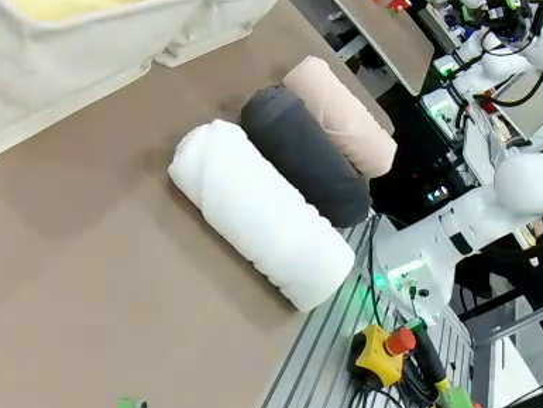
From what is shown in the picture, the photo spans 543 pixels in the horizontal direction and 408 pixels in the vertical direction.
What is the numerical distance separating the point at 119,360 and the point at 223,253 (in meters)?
0.175

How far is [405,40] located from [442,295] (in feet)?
4.976

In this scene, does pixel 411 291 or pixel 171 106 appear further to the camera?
pixel 411 291

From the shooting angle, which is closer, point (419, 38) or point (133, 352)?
point (133, 352)

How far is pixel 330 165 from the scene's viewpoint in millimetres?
624

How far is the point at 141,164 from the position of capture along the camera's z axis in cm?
49.2

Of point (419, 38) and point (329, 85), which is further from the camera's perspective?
point (419, 38)

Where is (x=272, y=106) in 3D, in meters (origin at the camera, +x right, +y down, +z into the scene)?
(0.001, -0.119, 0.619)

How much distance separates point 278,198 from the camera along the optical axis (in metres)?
0.491

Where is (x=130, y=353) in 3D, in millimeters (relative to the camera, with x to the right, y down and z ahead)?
(-109, 113, 372)

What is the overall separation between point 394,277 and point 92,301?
0.720 meters

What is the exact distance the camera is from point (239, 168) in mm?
479

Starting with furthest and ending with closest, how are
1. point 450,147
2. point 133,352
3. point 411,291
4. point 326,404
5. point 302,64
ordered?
point 450,147 > point 411,291 > point 302,64 > point 326,404 > point 133,352

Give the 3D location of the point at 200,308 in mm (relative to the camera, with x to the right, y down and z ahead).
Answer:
(-63, 92, 448)

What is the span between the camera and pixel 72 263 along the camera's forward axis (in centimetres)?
37.9

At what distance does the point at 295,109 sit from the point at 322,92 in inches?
6.31

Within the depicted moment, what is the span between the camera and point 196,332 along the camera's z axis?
43.0cm

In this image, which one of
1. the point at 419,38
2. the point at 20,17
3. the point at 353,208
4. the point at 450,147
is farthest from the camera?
the point at 419,38

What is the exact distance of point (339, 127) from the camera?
782mm

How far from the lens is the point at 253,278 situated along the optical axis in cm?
52.0

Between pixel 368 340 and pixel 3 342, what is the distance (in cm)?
59.9

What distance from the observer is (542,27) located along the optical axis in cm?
95.4

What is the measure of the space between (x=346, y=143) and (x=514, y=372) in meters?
0.817
